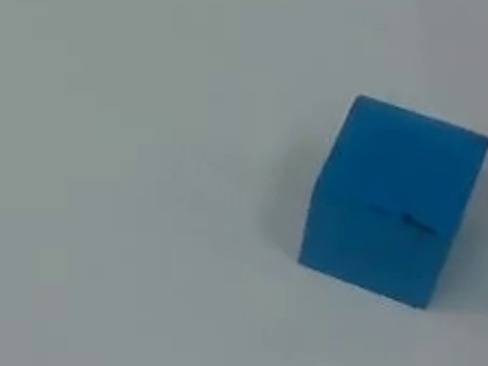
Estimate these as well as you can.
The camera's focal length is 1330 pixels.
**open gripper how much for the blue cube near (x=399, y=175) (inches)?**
1.9 inches, roughly.

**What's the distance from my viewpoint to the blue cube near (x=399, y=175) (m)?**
About 0.458 metres from the camera.

